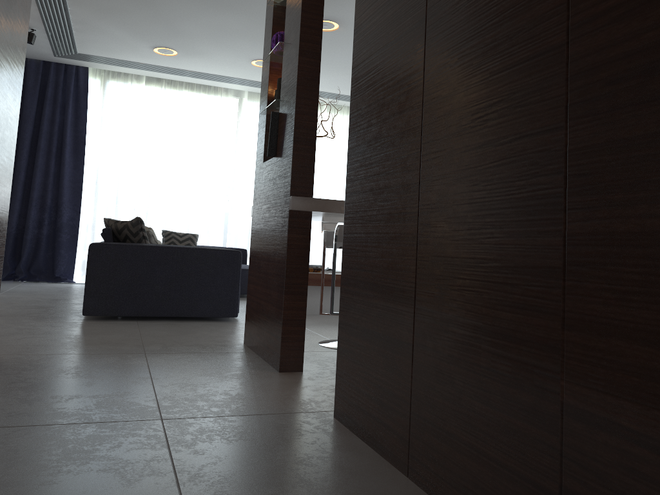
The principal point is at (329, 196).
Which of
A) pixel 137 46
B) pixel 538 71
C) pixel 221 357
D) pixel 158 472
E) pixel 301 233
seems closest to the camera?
pixel 538 71

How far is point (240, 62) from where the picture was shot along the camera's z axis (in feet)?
20.7

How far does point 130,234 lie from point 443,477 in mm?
3202

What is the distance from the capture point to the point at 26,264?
6.46m

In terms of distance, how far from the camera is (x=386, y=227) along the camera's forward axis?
1.59 meters

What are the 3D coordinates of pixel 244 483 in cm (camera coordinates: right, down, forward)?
(-19, 64, 128)

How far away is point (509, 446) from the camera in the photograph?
1036mm

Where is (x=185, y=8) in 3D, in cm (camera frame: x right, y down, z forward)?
(-126, -163, 494)

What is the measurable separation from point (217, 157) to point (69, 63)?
6.69 feet

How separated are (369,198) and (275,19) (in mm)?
1776

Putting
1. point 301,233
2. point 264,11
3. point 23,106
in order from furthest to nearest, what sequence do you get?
point 23,106 > point 264,11 > point 301,233

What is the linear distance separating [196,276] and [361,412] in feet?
8.15

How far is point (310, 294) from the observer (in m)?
4.68

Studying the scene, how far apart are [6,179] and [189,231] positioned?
4.88m

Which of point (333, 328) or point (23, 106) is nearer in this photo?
point (333, 328)

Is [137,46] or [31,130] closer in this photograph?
[137,46]

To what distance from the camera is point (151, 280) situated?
380cm

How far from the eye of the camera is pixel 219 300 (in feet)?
13.0

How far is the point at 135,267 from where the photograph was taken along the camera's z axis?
3771 mm

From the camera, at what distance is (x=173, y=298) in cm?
384

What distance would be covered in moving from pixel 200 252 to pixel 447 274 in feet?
9.51

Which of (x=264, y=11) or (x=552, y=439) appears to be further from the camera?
(x=264, y=11)

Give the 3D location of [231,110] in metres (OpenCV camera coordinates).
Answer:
(-1.30, -1.13, 7.49)
